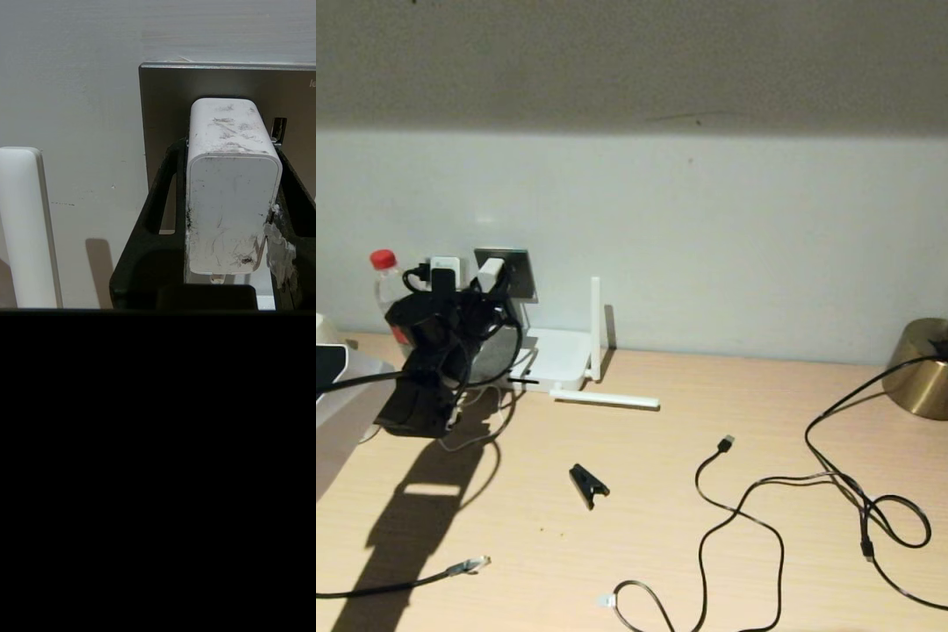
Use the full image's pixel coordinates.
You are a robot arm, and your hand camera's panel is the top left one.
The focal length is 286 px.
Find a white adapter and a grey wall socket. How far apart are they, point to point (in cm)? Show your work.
White adapter: at (233, 193), depth ≈ 9.3 cm
Grey wall socket: at (312, 114), depth ≈ 12.8 cm
Offset across the image ≈ 5.1 cm
Depth offset = 12.8 - 9.3 = 3.5 cm
Distance = √(offset across the image² + depth offset²) = √(5.1² + 3.5²) = 6.2 cm
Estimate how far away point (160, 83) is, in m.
0.12
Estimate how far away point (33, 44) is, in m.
0.12
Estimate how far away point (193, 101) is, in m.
0.12
